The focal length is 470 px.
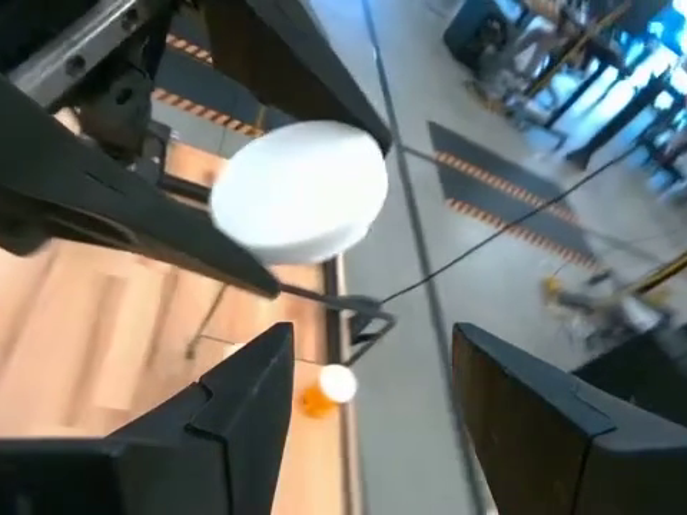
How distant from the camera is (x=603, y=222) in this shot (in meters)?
3.904

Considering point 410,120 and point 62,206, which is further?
point 410,120

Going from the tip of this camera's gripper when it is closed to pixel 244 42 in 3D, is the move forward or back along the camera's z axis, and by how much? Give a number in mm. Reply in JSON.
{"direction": "forward", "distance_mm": 22}

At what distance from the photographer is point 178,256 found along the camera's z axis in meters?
0.111

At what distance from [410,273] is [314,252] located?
7.589 feet

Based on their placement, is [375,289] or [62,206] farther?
[375,289]

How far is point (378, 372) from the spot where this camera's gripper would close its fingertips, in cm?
182.2

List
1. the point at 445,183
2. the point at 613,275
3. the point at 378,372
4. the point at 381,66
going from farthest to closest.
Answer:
the point at 381,66, the point at 613,275, the point at 445,183, the point at 378,372

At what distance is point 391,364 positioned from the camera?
76.36 inches

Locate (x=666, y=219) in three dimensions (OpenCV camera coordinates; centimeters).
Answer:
(263.5, -30.9, 378.2)

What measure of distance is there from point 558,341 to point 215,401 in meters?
2.896

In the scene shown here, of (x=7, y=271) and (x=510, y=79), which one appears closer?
(x=7, y=271)

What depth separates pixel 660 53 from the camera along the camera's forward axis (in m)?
3.311

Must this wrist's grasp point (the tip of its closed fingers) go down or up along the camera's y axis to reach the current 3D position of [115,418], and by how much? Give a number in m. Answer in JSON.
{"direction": "down", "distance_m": 0.159}

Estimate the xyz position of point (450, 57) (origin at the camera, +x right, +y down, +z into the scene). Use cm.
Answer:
(107.2, -200.6, 465.3)

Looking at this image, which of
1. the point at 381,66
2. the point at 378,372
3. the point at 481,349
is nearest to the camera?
the point at 481,349

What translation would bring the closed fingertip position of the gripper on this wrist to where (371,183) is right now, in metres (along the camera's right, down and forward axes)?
(-0.001, -0.038, 0.007)

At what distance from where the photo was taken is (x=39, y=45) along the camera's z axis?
11.3 centimetres

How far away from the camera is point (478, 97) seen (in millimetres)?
4337

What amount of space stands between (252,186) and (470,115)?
167.60 inches

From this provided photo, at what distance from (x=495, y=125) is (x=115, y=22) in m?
4.413

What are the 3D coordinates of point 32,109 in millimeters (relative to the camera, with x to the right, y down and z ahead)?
(-65, -31, 94)

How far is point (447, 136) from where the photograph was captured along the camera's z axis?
3.534 m

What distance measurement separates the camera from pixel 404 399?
1.850 metres

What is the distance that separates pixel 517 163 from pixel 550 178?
337mm

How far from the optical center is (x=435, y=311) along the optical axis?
2.300 m

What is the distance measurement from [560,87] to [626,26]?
630 mm
